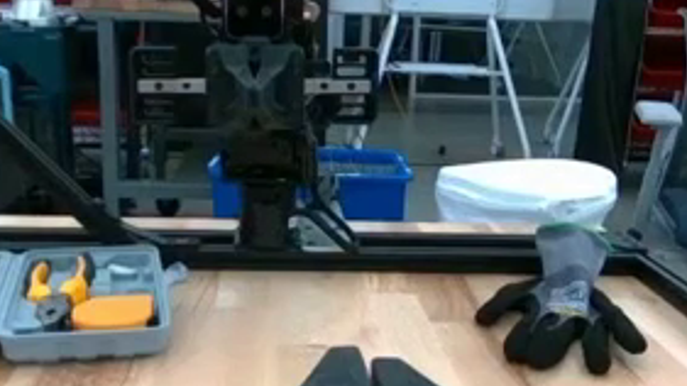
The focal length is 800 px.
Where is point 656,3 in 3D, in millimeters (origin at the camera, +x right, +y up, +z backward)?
(1666, 1006, -4426)

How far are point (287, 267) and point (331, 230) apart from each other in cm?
5.6

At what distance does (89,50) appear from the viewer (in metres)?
2.555

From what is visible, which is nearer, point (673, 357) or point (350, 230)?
point (673, 357)

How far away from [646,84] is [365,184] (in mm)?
2919

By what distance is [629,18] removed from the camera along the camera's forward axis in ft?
14.454

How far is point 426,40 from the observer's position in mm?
5062

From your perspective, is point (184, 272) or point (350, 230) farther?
point (350, 230)

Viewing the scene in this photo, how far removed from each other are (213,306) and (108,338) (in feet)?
0.423

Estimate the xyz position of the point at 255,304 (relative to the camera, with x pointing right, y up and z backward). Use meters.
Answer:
(-0.076, -0.095, -0.667)

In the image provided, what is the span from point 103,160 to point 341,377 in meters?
2.565

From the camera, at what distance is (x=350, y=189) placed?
211.9 centimetres

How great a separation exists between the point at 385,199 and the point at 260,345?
1564 millimetres

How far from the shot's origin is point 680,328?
655mm

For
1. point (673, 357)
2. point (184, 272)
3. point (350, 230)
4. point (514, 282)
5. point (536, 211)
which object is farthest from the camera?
point (536, 211)

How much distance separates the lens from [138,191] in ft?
8.797

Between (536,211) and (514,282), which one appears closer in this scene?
(514,282)

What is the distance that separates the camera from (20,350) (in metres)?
0.526

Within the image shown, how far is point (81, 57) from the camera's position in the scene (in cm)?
255.5

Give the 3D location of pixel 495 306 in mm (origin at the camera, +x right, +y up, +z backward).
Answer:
(124, -95, -660)

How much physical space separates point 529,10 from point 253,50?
4572 mm

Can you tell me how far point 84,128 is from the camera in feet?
8.660

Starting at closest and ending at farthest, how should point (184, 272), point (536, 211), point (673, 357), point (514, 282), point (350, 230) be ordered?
point (673, 357)
point (184, 272)
point (514, 282)
point (350, 230)
point (536, 211)
